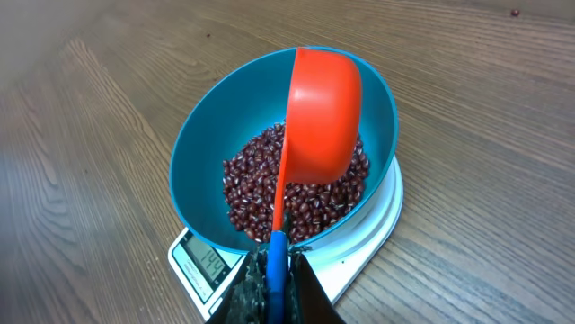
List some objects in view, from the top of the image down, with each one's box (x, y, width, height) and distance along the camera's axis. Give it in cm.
- blue bowl: [169, 47, 230, 207]; 26.8 cm
- white digital kitchen scale: [168, 158, 235, 162]; 26.4 cm

